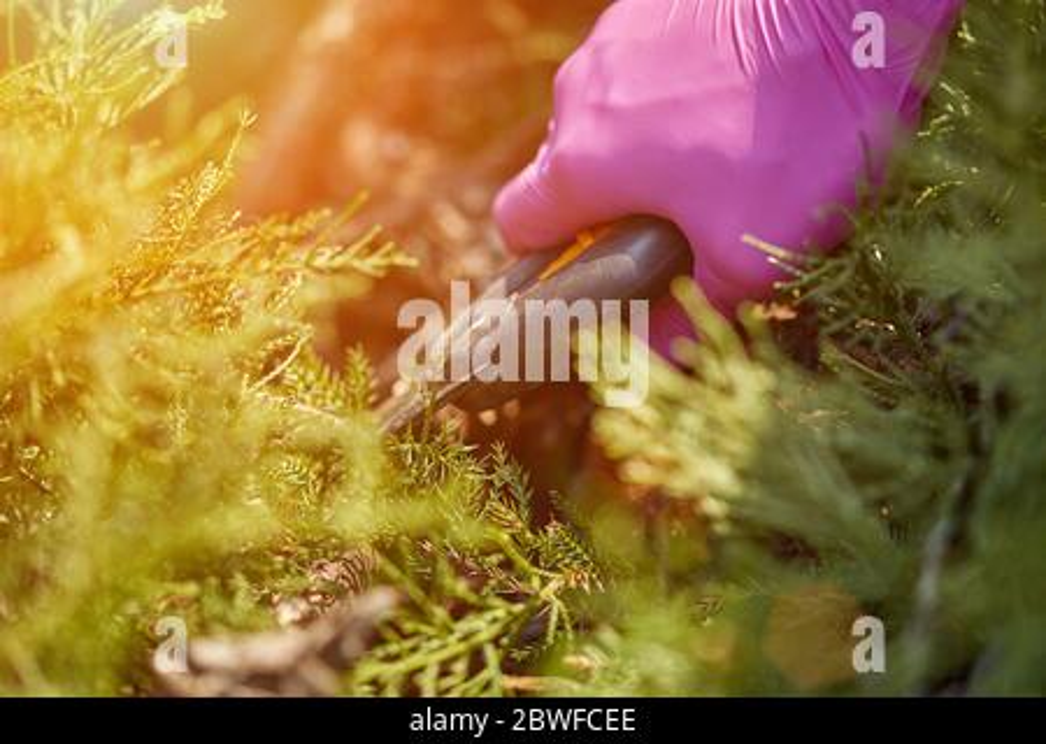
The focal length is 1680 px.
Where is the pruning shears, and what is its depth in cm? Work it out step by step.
Pixel: (545, 282)
Endpoints: (380, 419), (670, 224)
Apparent size = √((670 - 380)² + (419 - 224)²) = 349 px
Actual size ≈ 9.5 cm
Depth = focal length × actual size / apparent size = 1680 × 9.5 / 349 = 45.7 cm
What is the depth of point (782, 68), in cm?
43.2
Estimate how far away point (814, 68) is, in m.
0.431
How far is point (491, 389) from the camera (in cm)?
46.7
